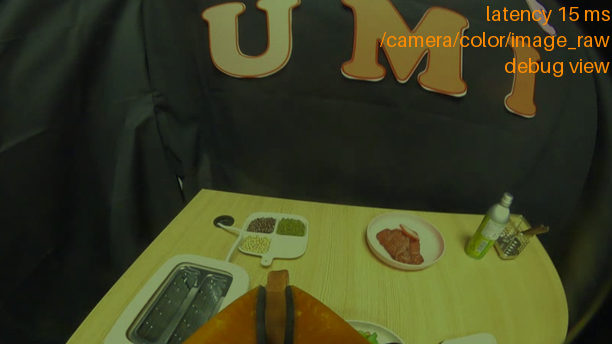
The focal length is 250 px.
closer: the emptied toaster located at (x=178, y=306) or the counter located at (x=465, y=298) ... The emptied toaster.
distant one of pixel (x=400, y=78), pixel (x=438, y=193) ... Pixel (x=438, y=193).
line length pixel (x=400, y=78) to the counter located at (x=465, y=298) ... 638 millimetres.
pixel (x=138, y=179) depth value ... 762 millimetres.
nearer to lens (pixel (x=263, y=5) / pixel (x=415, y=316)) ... Pixel (x=415, y=316).
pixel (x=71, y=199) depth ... 510 millimetres.
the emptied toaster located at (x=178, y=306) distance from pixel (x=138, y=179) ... 733 millimetres.
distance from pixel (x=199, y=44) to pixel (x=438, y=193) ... 988 millimetres.
